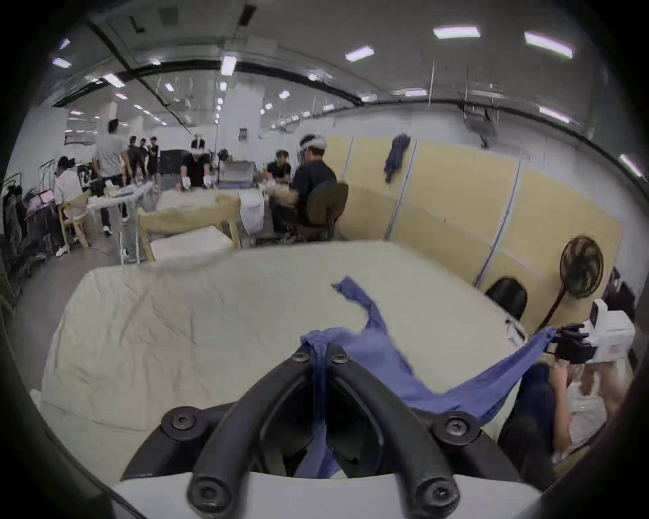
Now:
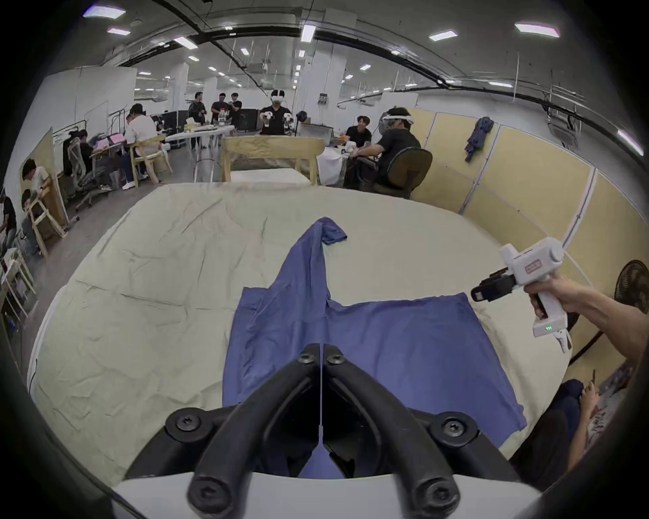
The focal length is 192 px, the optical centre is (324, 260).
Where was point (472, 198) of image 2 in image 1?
[396, 217]
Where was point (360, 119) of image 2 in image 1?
[279, 153]
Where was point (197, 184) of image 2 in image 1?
[121, 269]
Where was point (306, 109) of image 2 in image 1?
[227, 147]
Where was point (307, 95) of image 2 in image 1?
[228, 131]
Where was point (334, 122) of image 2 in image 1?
[256, 156]
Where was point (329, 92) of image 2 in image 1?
[249, 126]
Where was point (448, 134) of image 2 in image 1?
[366, 158]
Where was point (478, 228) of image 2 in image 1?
[407, 250]
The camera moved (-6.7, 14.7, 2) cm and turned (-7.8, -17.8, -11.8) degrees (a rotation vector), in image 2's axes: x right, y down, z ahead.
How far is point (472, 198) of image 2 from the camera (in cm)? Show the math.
Match in image 1: (396, 217)
Lens distortion: too large to triangulate
Depth by eye ~ 139.9 cm
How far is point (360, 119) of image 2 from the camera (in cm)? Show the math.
Match in image 1: (279, 153)
Lens distortion: too large to triangulate
Depth by eye ~ 263.8 cm
